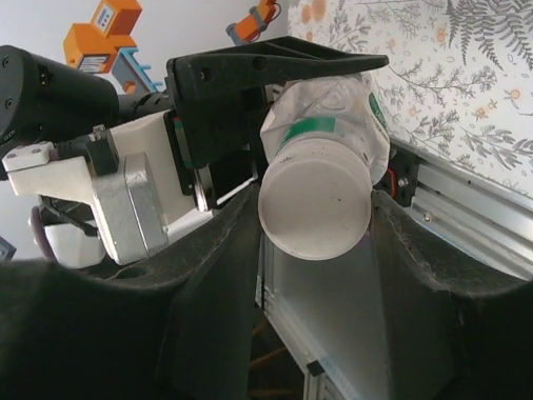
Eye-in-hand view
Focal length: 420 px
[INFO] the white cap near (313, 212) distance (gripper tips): 0.7 cm
